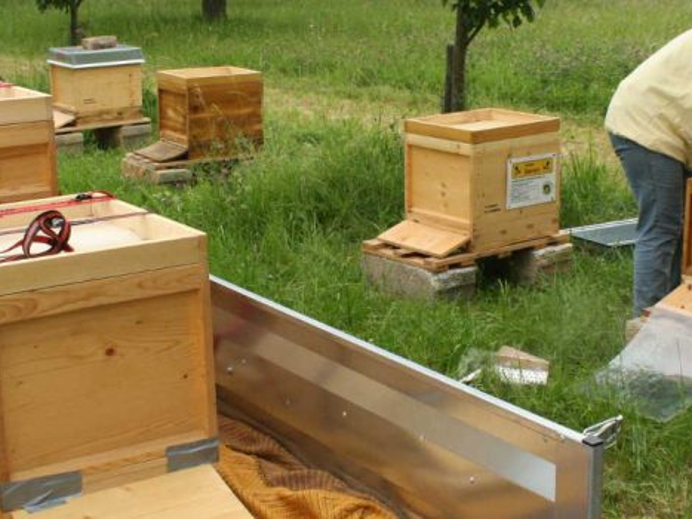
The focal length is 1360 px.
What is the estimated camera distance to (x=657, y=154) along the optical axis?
609cm

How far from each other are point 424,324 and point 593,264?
1.52m

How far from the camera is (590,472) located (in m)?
2.82

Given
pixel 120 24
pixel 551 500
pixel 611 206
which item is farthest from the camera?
pixel 120 24

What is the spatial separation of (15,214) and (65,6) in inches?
656

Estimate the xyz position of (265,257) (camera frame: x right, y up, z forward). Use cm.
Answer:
(-43, 1, 734)

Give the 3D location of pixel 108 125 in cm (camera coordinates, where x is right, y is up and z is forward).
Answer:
(-190, 108, 1099)

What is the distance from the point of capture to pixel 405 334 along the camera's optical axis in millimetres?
6041

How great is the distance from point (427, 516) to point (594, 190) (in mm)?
5098

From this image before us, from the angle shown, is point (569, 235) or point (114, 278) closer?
point (114, 278)

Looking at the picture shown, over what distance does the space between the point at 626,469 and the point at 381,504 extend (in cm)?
138

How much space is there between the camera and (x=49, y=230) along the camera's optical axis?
3231 mm

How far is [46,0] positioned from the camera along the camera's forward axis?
18415 mm

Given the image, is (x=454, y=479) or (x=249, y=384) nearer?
(x=454, y=479)

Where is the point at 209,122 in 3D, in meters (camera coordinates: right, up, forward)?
(-0.94, 0.95, 9.42)

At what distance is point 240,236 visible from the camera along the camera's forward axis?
7726mm

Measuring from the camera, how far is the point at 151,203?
338 inches

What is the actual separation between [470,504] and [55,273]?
3.80ft

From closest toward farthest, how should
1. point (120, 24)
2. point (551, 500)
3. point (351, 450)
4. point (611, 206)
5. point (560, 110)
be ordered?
point (551, 500) → point (351, 450) → point (611, 206) → point (560, 110) → point (120, 24)

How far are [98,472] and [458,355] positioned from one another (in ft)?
8.97

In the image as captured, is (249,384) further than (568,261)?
No

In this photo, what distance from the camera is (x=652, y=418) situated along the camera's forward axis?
5024 mm

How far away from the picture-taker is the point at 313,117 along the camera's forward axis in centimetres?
1244
